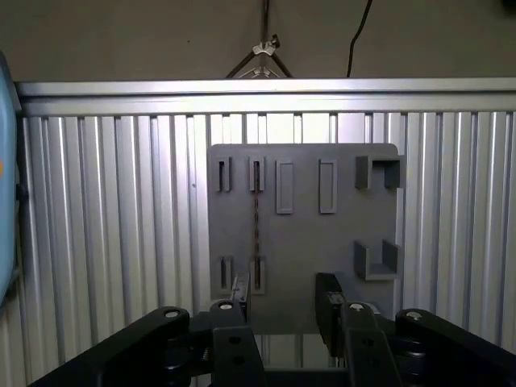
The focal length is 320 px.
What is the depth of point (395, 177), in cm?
32.5
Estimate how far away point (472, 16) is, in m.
1.09
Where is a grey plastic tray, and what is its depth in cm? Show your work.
Location: (326, 195)
Opposite edges: (306, 144), (306, 332)
Apparent size = 332 − 144 = 188 px
Actual size ≈ 21.4 cm
Distance = focal length × actual size / apparent size = 320 × 21.4 / 188 = 36.4 cm
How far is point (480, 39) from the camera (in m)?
1.10
